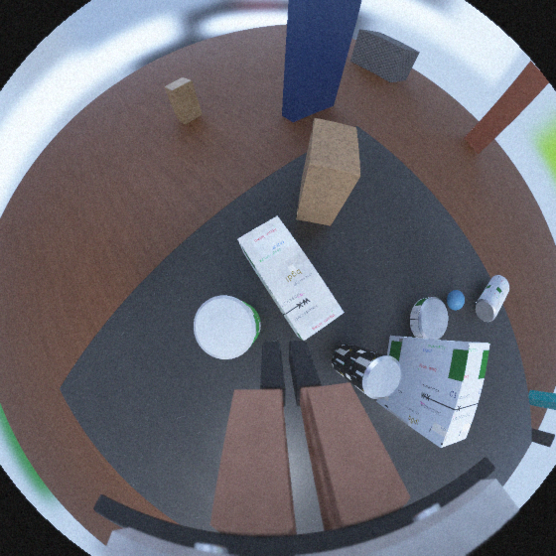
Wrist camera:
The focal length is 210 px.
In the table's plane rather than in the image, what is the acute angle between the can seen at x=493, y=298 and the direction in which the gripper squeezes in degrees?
28 deg

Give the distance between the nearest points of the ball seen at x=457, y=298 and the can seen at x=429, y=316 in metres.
0.03 meters

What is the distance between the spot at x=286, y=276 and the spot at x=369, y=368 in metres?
0.16 meters

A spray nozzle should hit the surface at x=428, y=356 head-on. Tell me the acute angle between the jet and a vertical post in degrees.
90 deg

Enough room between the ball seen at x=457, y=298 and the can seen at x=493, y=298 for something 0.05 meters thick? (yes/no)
yes

